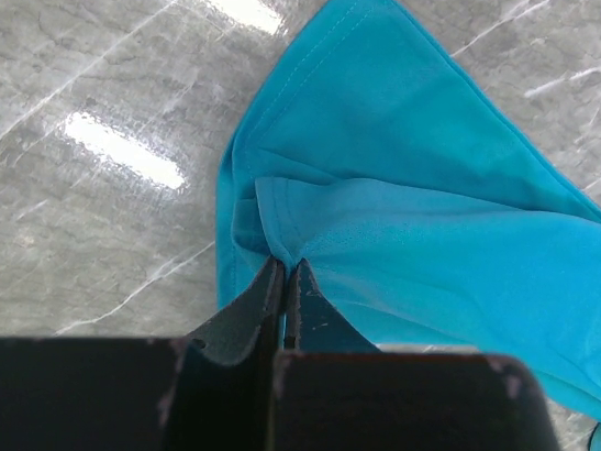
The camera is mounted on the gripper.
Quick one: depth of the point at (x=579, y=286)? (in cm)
~27.8 cm
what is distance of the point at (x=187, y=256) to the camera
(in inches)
~9.6 in
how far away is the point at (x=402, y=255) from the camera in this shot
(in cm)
~24.0 cm
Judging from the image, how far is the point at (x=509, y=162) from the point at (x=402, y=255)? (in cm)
~8.5 cm
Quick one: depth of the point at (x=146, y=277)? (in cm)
~24.5 cm
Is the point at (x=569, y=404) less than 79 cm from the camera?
yep
